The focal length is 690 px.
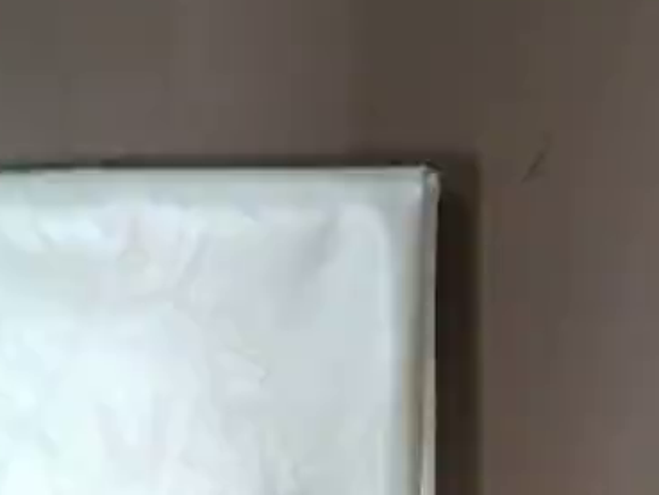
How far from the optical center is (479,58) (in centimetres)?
29.8

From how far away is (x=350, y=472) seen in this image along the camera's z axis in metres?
0.334

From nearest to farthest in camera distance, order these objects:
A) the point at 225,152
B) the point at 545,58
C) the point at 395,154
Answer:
1. the point at 545,58
2. the point at 395,154
3. the point at 225,152

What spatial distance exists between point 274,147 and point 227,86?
0.035 meters

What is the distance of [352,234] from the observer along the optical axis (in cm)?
31.3

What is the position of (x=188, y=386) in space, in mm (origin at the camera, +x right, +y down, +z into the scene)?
(-73, 73, 356)

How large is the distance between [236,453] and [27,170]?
184 mm

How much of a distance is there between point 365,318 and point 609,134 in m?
0.131

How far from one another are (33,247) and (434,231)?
212 mm

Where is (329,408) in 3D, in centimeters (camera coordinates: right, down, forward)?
(0.0, 7.9, 33.3)

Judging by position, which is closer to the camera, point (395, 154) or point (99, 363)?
point (395, 154)

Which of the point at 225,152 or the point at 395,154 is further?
the point at 225,152

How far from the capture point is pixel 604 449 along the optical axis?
12.08 inches

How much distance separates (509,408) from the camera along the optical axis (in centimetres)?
31.8

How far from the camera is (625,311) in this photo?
0.296m

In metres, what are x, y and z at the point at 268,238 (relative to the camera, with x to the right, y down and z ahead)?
(-0.028, -0.004, 0.328)

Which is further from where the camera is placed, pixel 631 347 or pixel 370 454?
pixel 370 454

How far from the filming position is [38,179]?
36.3cm

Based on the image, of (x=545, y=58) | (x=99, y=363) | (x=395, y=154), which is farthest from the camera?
(x=99, y=363)

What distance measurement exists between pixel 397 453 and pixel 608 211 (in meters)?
0.145

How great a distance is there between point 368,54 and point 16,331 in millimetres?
240

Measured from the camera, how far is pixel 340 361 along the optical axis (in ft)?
1.072

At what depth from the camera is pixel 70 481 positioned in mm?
385
